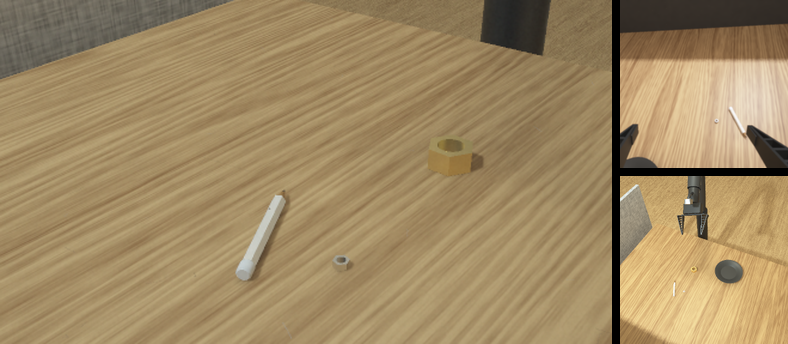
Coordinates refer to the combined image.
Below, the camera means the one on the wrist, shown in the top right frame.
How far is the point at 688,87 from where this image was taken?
571 mm

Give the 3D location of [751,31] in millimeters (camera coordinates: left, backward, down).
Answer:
(-216, -742, -239)

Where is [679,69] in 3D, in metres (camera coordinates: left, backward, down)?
(0.103, -0.638, -0.062)

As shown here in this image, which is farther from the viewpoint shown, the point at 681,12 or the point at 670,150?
the point at 681,12

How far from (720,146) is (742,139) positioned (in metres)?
0.062

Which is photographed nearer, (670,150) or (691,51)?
(670,150)

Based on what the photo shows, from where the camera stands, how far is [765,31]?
2.392 feet

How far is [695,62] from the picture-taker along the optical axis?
65.3 centimetres

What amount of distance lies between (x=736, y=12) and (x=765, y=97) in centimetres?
42.8

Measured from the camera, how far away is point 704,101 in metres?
0.528

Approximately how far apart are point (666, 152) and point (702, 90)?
0.770ft

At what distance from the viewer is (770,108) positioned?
491 mm

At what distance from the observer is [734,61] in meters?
0.634

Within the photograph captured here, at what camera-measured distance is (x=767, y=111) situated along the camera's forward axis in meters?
0.484

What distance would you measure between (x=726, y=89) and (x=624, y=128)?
37.1cm

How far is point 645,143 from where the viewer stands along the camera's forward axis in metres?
0.449

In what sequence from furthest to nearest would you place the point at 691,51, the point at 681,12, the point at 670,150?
the point at 681,12 → the point at 691,51 → the point at 670,150
